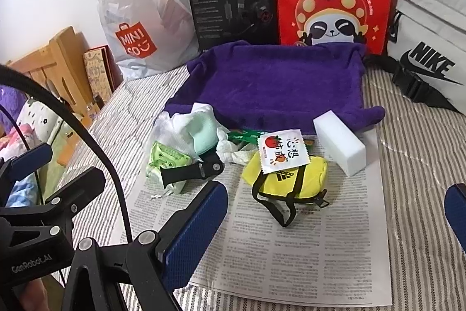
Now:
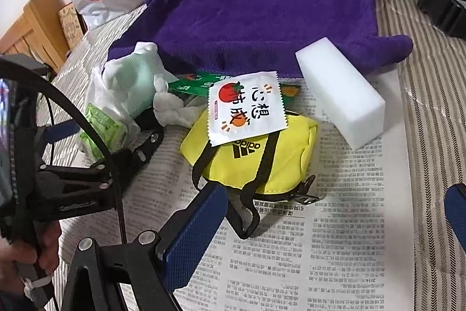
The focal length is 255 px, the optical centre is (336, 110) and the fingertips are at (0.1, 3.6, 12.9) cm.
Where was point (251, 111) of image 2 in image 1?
[287, 153]
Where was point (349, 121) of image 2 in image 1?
[345, 157]
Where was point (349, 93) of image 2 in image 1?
[345, 142]
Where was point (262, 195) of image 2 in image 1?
[298, 199]
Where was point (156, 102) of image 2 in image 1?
[219, 146]
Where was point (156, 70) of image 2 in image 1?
[216, 125]
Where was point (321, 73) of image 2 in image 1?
[328, 132]
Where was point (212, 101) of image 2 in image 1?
[261, 147]
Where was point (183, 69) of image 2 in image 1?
[233, 125]
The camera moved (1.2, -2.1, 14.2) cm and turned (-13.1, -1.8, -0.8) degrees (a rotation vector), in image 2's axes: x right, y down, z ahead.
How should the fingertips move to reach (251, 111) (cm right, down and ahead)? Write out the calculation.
Same point in image 1: (287, 153)
Lens distortion: small
With the camera's turn undone = (287, 153) rotated by (13.1, 1.8, 0.8) degrees = (296, 94)
Disparity in x = 296 - 251 = 45 px
Pixels from centre = 296 - 336 = -40 px
Depth = (focal length * move right - pixels from centre * move ahead) / disparity = (255 * 1.2 - (-40) * 14.2) / 45 = (306 - (-568)) / 45 = 874 / 45 = 19.4 cm
Right of the camera ~ -6.8 cm
Down from the camera ~ 0.1 cm
Offset = (right, down, depth) - fingertips = (-6.8, 0.1, 19.4) - (0.1, 3.6, 12.9) = (-6.9, -3.5, 6.5) cm
Between the fingers? no
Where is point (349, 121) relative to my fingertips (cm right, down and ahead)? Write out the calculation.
Same point in image 1: (345, 157)
Lens distortion: small
With the camera's turn undone = (345, 157) rotated by (13.1, 1.8, 0.8) degrees = (353, 98)
Disparity in y = 98 - 121 = -23 px
Pixels from centre = 98 - 110 = -12 px
Depth = (focal length * move down - pixels from centre * move ahead) / disparity = (255 * (-2.1) - (-12) * 14.2) / (-23) = (-535.5 - (-170.4)) / (-23) = -365.1 / (-23) = 15.9 cm
Right of the camera = (x - centre x) * depth / focal length = (349 - 336) * 15.9 / 255 = 0.8 cm
Down from the camera = (y - centre y) * depth / focal length = (121 - 110) * 15.9 / 255 = 0.7 cm
Offset = (right, down, depth) - fingertips = (0.8, 0.7, 15.9) - (0.1, 3.6, 12.9) = (0.7, -2.9, 3.0) cm
Between the fingers? no
